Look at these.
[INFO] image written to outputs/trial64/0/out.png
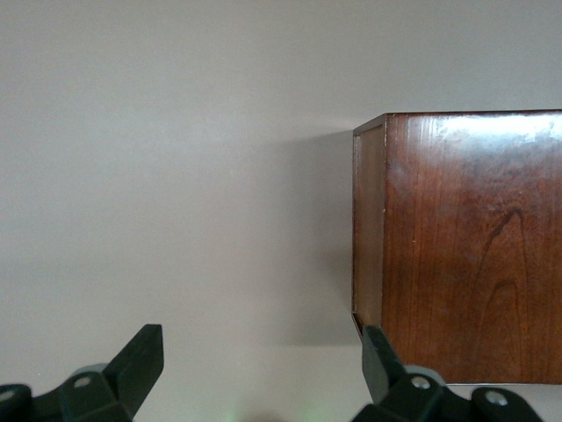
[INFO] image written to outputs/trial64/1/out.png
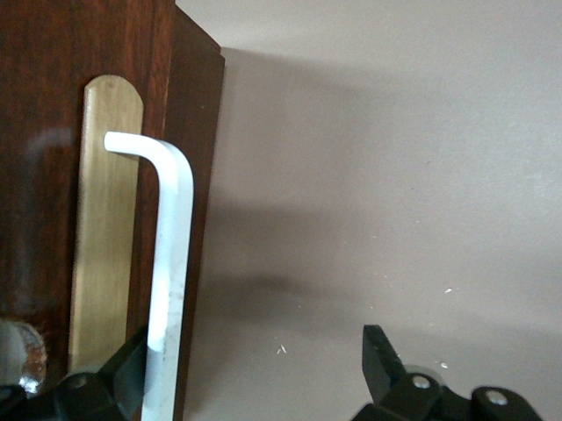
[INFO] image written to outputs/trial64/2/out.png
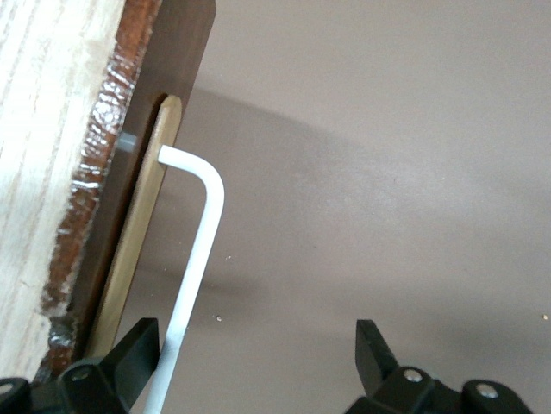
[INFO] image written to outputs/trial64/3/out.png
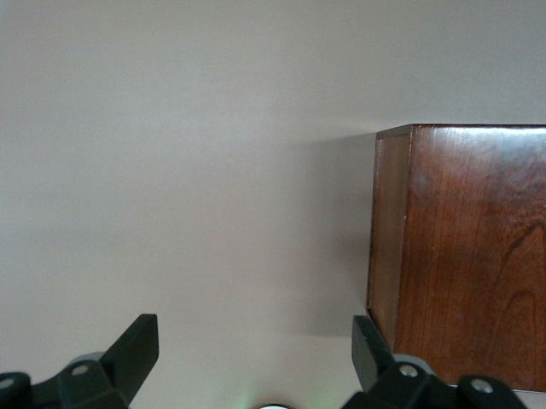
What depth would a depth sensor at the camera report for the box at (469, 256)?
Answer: 16.1 in
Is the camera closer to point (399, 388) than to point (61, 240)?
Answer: yes
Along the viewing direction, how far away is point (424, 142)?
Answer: 15.5 in
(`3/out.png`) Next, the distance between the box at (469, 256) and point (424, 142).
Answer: 6.1 in
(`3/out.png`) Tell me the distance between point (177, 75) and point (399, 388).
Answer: 25.3 in
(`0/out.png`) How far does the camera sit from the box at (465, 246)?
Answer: 16.1 in
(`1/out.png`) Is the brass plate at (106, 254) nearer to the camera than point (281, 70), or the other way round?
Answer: the brass plate at (106, 254)
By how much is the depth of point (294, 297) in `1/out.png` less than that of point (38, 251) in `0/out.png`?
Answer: 14.9 in
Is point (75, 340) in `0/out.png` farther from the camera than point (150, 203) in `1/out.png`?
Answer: yes
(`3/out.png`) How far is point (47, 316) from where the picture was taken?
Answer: 29.0 in
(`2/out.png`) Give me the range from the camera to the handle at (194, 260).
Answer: 5.7 in
